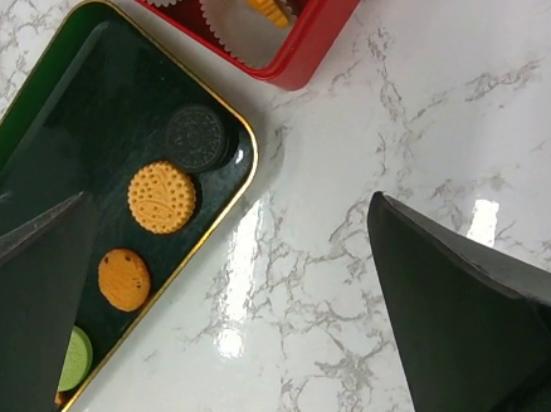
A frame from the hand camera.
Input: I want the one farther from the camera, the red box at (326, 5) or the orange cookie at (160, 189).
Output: The orange cookie.
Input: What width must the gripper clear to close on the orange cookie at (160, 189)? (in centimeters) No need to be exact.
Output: 5 centimeters.
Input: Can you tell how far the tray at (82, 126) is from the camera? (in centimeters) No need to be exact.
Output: 37 centimeters.
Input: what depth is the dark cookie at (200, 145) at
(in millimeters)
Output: 314 millimeters.
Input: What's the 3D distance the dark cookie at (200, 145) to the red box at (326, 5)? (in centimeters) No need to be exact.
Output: 12 centimeters.
